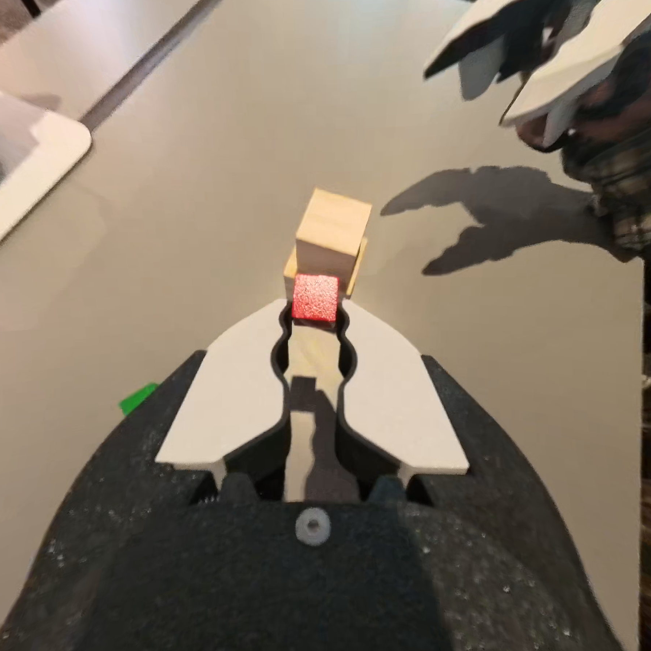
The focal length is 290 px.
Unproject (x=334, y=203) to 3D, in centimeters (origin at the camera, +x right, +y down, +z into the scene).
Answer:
(0.5, -7.7, 18.7)

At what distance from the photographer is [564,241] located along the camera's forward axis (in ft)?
0.997

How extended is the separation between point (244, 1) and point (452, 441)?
0.596 meters

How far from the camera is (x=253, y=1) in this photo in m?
0.404

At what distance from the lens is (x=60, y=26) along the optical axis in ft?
1.175

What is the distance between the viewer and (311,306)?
12.7cm

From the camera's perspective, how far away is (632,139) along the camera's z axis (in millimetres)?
233

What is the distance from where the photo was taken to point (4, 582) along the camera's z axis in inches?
7.04

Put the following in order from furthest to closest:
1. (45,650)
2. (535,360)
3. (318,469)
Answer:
(535,360)
(318,469)
(45,650)

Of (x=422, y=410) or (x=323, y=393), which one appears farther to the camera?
(x=323, y=393)

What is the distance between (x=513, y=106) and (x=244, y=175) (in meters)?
0.235

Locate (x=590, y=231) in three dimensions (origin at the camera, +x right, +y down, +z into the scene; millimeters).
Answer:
(271, -95, 311)

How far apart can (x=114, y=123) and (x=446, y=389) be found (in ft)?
1.385

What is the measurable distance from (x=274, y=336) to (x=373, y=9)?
55.6 cm

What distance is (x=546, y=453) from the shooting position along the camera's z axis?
233 mm

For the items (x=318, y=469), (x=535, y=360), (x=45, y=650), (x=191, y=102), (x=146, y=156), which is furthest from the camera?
(x=191, y=102)

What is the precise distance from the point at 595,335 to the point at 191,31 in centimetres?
57.6

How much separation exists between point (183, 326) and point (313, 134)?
25.5 cm

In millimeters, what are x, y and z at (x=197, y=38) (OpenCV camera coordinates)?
(-164, -364, 369)

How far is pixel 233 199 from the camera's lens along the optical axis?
0.291 meters

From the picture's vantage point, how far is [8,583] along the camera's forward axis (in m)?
0.179

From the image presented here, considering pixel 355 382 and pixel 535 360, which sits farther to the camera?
pixel 535 360

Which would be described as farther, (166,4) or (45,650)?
(166,4)
